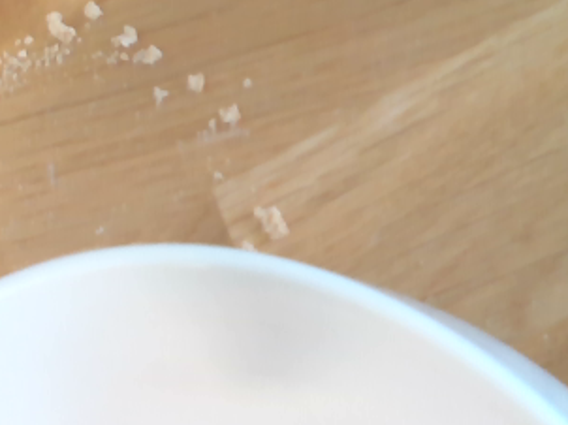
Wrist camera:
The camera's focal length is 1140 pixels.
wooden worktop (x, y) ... [469, 47]
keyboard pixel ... Not in frame.
